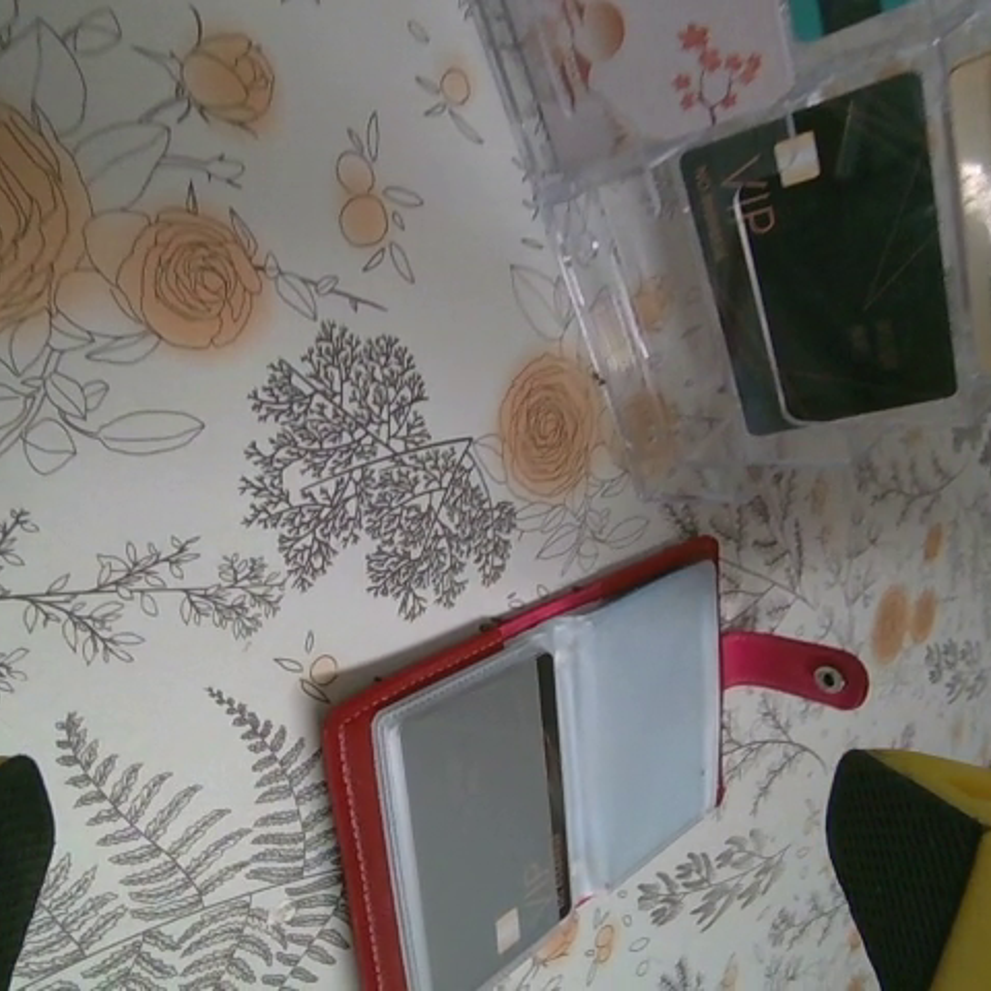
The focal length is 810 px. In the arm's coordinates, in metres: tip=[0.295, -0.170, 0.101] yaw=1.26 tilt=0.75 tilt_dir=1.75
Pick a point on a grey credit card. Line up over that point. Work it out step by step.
Grey credit card: at (482, 837)
Where the gripper would land: (160, 631)
Error right in the image ≈ 0.079 m
Error up in the image ≈ -0.070 m
Image right, in the arm's axes = (cos(yaw), sin(yaw)) = (cos(1.26), sin(1.26)) = (0.306, 0.952)
Image up, in the arm's axes = (-sin(yaw), cos(yaw)) = (-0.952, 0.306)
Move = error right × image right + error up × image up = 0.079 × (0.306, 0.952) + (-0.070) × (-0.952, 0.306) = (0.091, 0.054) m
New position = tip + move = (0.295, -0.170) + (0.091, 0.054) = (0.386, -0.116) m
Distance to move = √(0.091² + 0.054²) = 0.106 m
Lined up before the move (within 0.02 m)? 0.106 ≥ 0.02, so no
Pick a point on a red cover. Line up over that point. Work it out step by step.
Red cover: at (816, 672)
Where the gripper would land: (160, 631)
Error right in the image ≈ 0.212 m
Error up in the image ≈ -0.049 m
Image right, in the arm's axes = (cos(yaw), sin(yaw)) = (cos(1.26), sin(1.26)) = (0.306, 0.952)
Image up, in the arm's axes = (-sin(yaw), cos(yaw)) = (-0.952, 0.306)
Move = error right × image right + error up × image up = 0.212 × (0.306, 0.952) + (-0.049) × (-0.952, 0.306) = (0.112, 0.187) m
New position = tip + move = (0.295, -0.170) + (0.112, 0.187) = (0.407, 0.017) m
Distance to move = √(0.112² + 0.187²) = 0.218 m
Lined up before the move (within 0.02 m)? 0.218 ≥ 0.02, so no
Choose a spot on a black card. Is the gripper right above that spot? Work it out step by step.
Black card: at (812, 205)
Where the gripper would land: (160, 631)
Error right in the image ≈ 0.150 m
Error up in the image ≈ 0.092 m
Image right, in the arm's axes = (cos(yaw), sin(yaw)) = (cos(1.26), sin(1.26)) = (0.306, 0.952)
Image up, in the arm's axes = (-sin(yaw), cos(yaw)) = (-0.952, 0.306)
Move = error right × image right + error up × image up = 0.150 × (0.306, 0.952) + 0.092 × (-0.952, 0.306) = (-0.042, 0.171) m
New position = tip + move = (0.295, -0.170) + (-0.042, 0.171) = (0.253, 0.001) m
Distance to move = √((-0.042)² + 0.171²) = 0.176 m
Lined up (within 0.02 m)? 0.176 ≥ 0.02, so no
